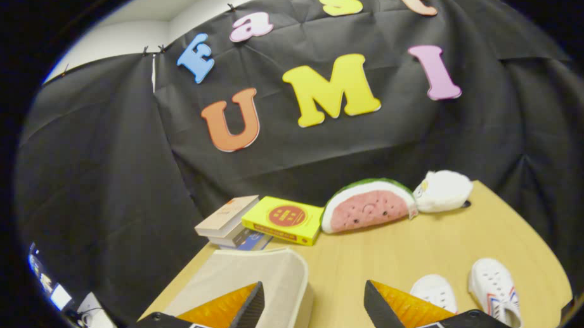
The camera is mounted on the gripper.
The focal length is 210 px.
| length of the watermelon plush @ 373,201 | 11.1 inches |
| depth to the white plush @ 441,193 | 21.1 inches |
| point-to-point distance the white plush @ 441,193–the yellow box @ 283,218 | 20.3 inches |
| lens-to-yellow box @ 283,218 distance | 26.7 inches |
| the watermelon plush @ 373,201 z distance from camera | 23.6 inches |
